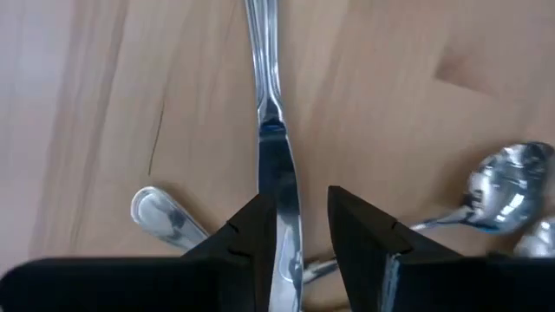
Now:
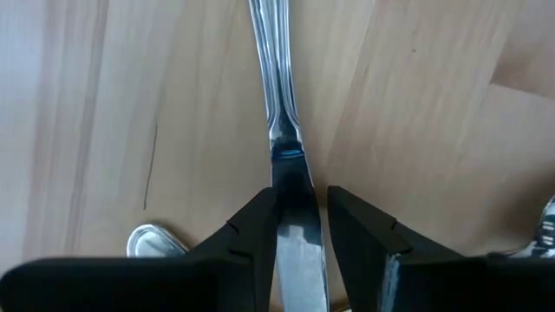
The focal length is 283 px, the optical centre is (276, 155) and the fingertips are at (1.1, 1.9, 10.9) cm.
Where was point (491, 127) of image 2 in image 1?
[434, 113]
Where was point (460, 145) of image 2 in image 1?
[411, 127]
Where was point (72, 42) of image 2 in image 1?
[94, 40]
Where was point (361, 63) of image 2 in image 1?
[334, 57]
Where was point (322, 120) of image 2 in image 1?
[301, 103]
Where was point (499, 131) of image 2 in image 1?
[441, 116]
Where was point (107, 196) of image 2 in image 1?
[116, 167]
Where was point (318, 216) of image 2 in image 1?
[295, 184]
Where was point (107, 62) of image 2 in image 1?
[125, 57]
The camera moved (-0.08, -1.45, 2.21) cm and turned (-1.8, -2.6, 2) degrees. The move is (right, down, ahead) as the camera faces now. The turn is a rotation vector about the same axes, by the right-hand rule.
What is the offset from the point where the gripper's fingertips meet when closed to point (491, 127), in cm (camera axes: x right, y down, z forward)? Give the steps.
In image 1: (434, 113)
Lens distortion: small
Without the rotation = (434, 113) rotated by (1.8, 2.6, -2) degrees = (450, 97)
Disparity in x = 450 - 491 = -41 px
Pixels from centre = 450 - 276 = 174 px
Depth = (focal length * move right - pixels from centre * move ahead) / disparity = (283 * (-0.08) - 174 * 2.21) / (-41) = (-22.64 - 384.54) / (-41) = -407.18 / (-41) = 9.9 cm
Right of the camera = (x - centre x) * depth / focal length = (491 - 276) * 9.9 / 283 = 7.5 cm
Down from the camera = (y - centre y) * depth / focal length = (127 - 155) * 9.9 / 283 = -1.0 cm
Offset = (right, down, depth) - fingertips = (7.5, -1.0, 9.9) - (1.1, 1.9, 10.9) = (6.4, -2.9, -1.0) cm
Between the fingers? no
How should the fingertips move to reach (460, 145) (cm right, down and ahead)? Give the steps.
In image 1: (411, 127)
Lens distortion: small
Without the rotation = (411, 127) rotated by (1.8, 2.6, -2) degrees = (426, 112)
Disparity in x = 426 - 460 = -34 px
Pixels from centre = 426 - 276 = 150 px
Depth = (focal length * move right - pixels from centre * move ahead) / disparity = (283 * (-0.08) - 150 * 2.21) / (-34) = (-22.64 - 331.5) / (-34) = -354.14 / (-34) = 10.4 cm
Right of the camera = (x - centre x) * depth / focal length = (460 - 276) * 10.4 / 283 = 6.8 cm
Down from the camera = (y - centre y) * depth / focal length = (145 - 155) * 10.4 / 283 = -0.4 cm
Offset = (right, down, depth) - fingertips = (6.8, -0.4, 10.4) - (1.1, 1.9, 10.9) = (5.7, -2.3, -0.5) cm
Between the fingers? no
